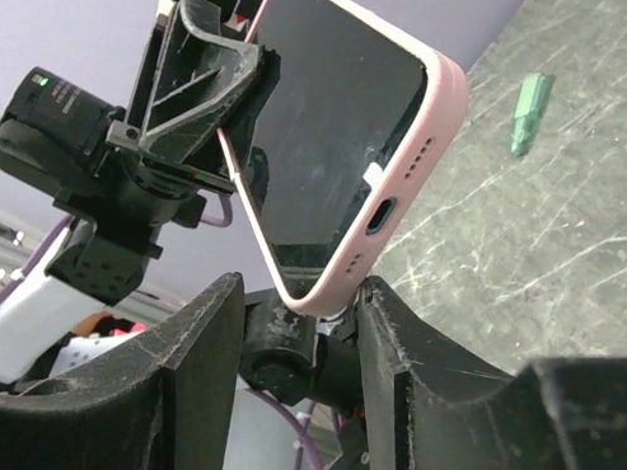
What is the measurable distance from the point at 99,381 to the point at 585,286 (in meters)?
0.376

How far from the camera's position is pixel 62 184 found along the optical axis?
346 mm

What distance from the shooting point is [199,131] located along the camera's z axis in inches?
9.55

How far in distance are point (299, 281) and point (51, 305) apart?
1.167ft

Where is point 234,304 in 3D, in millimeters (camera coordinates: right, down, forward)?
(-19, 16, 131)

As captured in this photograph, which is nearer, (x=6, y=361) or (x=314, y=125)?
(x=314, y=125)

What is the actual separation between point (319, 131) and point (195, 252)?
67.0 centimetres

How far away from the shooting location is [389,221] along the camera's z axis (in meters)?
0.130

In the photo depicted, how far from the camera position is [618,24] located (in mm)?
463

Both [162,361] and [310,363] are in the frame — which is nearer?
[162,361]

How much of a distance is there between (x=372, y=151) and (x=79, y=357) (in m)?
0.494

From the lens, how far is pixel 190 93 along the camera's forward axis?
0.830 ft

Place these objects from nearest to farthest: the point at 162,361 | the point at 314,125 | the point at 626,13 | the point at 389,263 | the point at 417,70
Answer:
the point at 162,361
the point at 417,70
the point at 314,125
the point at 626,13
the point at 389,263

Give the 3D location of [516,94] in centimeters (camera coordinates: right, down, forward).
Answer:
(20.7, -14.3, 55.0)

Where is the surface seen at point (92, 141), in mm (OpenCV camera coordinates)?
(-132, -56, 330)

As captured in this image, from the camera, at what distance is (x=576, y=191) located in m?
0.425

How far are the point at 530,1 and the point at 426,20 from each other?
11.7 cm

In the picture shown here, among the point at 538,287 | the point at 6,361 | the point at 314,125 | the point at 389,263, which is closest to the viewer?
the point at 314,125

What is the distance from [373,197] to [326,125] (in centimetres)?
3.9

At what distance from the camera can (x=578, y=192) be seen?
42.4cm

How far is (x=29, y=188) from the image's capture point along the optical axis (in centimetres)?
76.3

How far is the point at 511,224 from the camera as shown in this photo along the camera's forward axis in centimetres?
47.5
